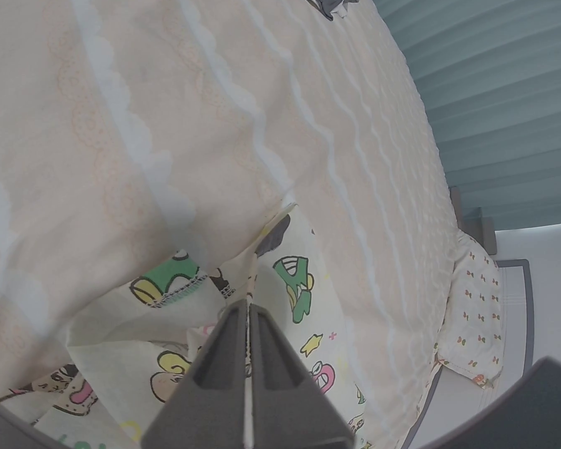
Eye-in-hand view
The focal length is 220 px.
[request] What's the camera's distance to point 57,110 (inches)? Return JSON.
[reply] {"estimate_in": 2.3}
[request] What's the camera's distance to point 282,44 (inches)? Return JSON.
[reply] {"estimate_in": 6.7}
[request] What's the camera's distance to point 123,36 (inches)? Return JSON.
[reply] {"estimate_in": 3.0}
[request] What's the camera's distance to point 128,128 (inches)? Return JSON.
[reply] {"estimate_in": 3.4}
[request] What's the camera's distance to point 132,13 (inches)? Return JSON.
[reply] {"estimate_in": 3.0}
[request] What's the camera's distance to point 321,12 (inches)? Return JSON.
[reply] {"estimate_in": 9.7}
